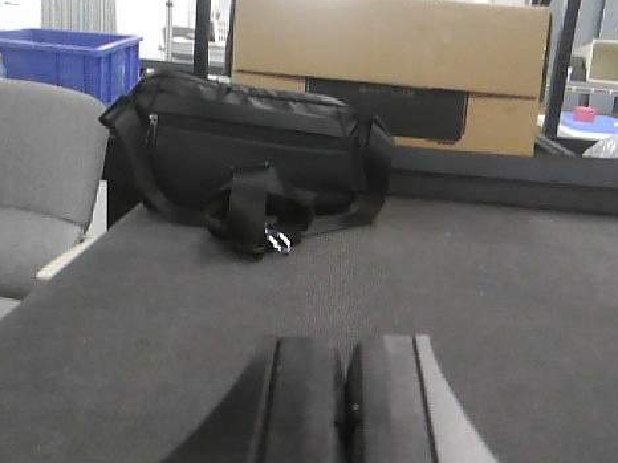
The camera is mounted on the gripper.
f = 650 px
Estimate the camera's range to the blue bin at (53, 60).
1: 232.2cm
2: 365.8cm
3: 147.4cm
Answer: 3: 147.4cm
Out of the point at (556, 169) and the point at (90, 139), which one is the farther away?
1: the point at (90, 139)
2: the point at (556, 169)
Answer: 1: the point at (90, 139)
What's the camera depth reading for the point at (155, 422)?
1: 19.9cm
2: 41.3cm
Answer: 2: 41.3cm
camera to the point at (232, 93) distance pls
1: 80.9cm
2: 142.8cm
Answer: 1: 80.9cm
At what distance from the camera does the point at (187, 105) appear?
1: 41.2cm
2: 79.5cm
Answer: 2: 79.5cm
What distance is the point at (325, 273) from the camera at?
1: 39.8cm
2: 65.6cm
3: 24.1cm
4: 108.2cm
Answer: 2: 65.6cm
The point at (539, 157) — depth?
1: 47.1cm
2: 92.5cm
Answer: 2: 92.5cm
